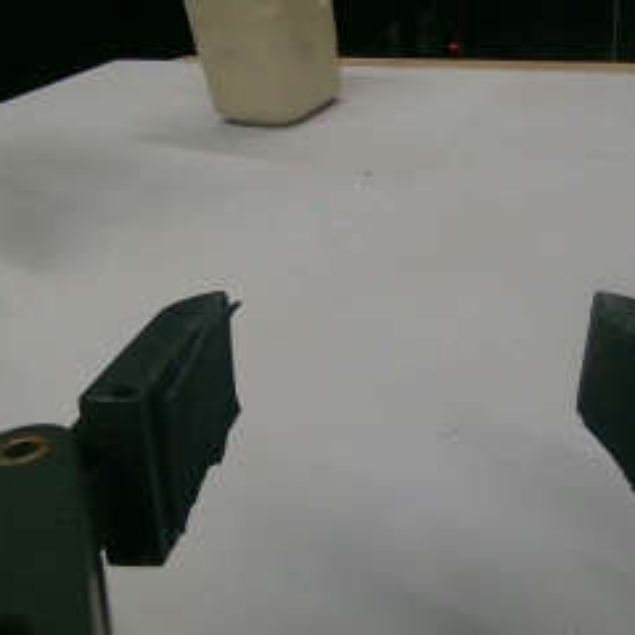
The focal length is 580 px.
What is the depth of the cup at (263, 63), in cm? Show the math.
Actual size ≈ 9.7 cm
Opposite edges: (202, 63), (339, 63)
Size in the image = 339 − 202 = 137 px
Distance from the camera = focal length × actual size ÷ size in the image = 580 × 9.7 ÷ 137 = 41.1 cm
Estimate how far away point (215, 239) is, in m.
0.28
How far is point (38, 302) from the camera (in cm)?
25.9
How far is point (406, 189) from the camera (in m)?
0.30
